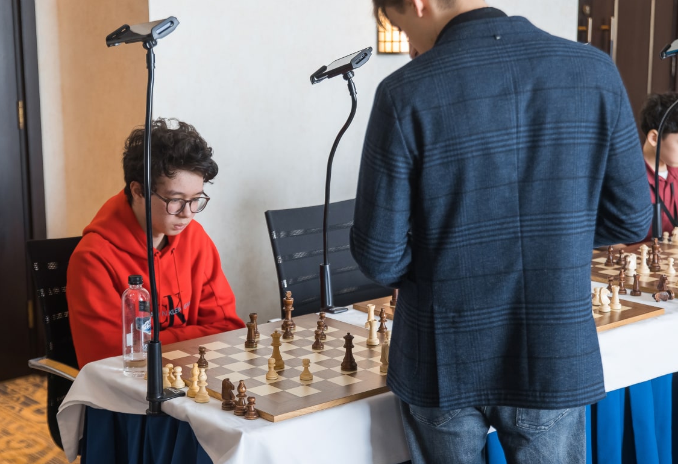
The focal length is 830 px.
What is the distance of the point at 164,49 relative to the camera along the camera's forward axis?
113 inches

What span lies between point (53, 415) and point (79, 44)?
5.73ft

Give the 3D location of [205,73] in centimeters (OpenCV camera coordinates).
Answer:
(-49, -58, 300)

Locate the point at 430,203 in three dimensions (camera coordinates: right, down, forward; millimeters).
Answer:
(134, -42, 1216)

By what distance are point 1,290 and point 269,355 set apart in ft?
7.10

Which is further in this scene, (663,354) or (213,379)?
(663,354)

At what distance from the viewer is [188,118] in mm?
2975

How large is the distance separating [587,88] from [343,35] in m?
2.27

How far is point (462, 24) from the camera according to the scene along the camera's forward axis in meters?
1.22

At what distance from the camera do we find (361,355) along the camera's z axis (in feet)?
5.66

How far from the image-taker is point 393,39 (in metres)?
3.54

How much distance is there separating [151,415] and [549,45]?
924 mm

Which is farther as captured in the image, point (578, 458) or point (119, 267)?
point (119, 267)

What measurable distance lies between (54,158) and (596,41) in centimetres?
306

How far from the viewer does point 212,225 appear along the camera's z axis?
10.2 feet

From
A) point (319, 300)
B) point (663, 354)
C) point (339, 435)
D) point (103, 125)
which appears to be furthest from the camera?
point (103, 125)

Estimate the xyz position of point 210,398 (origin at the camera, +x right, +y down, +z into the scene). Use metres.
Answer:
(-0.23, 0.30, 1.48)

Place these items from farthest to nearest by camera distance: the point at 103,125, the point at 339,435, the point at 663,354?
the point at 103,125
the point at 663,354
the point at 339,435

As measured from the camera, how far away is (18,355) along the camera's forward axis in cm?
358

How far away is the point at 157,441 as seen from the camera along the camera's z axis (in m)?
1.51

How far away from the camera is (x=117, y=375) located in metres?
1.62

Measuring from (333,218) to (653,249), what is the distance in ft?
3.24

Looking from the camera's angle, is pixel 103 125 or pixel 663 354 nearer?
pixel 663 354
